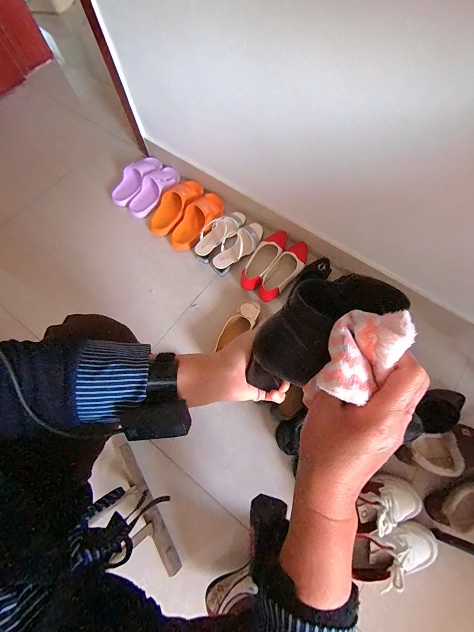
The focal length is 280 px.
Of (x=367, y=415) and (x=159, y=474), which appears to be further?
(x=159, y=474)

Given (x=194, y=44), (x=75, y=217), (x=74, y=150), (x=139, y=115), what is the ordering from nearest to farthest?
(x=194, y=44), (x=139, y=115), (x=74, y=150), (x=75, y=217)

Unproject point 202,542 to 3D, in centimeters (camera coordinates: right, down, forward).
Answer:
(-9.2, 60.7, 74.9)

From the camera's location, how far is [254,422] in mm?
757

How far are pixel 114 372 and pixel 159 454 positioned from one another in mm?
557

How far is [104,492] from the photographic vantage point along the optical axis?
710mm

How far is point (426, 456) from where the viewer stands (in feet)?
2.216

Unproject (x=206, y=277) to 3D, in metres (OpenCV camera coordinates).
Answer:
(-0.104, -0.130, 0.936)

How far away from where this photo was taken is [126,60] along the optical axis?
83.5 centimetres

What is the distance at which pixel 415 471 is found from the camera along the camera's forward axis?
28.79 inches

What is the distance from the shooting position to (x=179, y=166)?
113.1 centimetres

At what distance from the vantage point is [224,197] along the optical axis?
3.686 ft

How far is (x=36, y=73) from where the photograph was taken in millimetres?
1402

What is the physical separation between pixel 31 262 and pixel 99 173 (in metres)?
0.506

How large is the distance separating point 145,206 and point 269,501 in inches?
39.73

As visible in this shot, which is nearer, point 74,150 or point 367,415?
point 367,415

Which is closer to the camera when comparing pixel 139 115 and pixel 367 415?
pixel 367 415

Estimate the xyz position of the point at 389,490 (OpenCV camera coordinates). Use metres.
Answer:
(0.369, 0.422, 0.668)

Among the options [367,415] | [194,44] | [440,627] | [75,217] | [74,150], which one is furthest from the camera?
[75,217]

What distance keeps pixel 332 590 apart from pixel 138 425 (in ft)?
0.711

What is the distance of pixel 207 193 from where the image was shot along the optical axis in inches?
39.72

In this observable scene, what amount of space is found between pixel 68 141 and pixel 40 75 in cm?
70.5

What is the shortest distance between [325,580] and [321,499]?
5.2 centimetres
